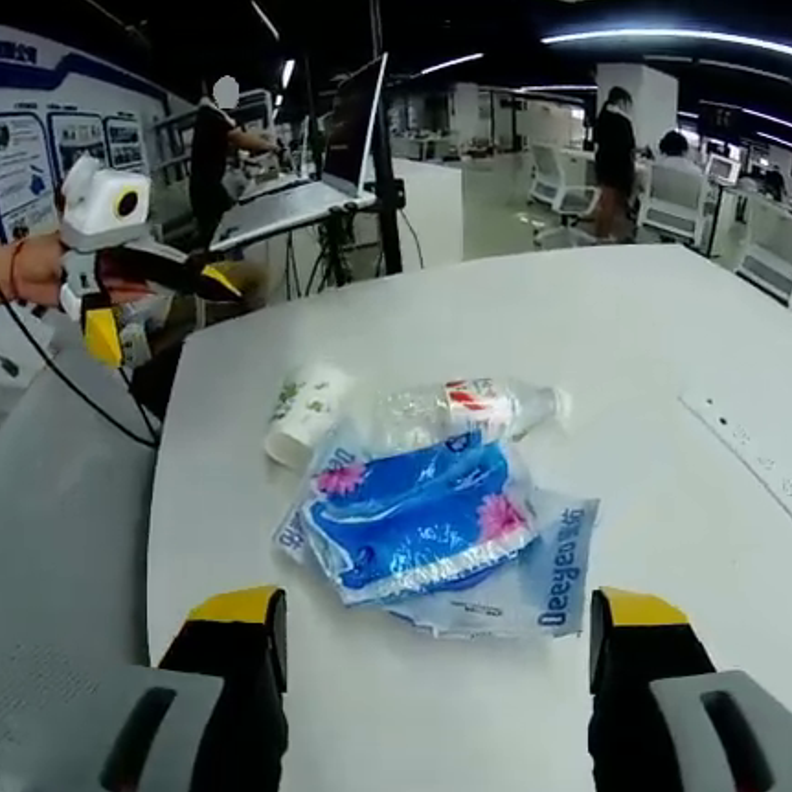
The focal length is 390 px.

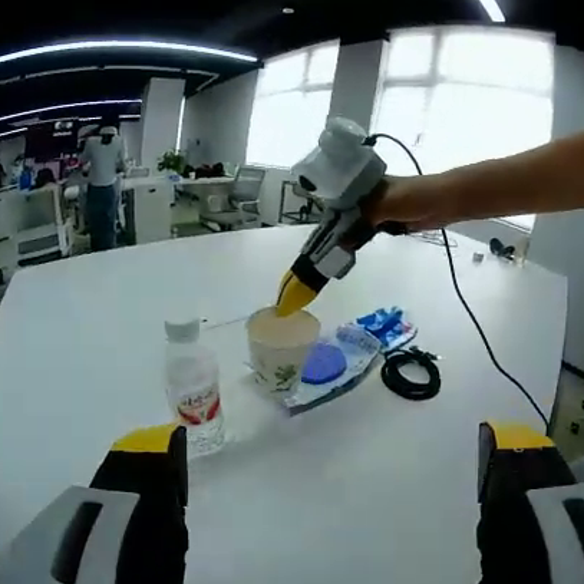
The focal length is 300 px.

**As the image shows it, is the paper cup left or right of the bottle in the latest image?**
right

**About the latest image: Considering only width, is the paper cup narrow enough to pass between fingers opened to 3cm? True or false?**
false

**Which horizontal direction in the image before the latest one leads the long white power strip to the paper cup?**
left

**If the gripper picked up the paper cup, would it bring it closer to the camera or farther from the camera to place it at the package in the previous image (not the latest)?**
closer

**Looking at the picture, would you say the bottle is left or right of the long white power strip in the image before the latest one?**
left

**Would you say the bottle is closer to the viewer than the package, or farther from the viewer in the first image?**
farther

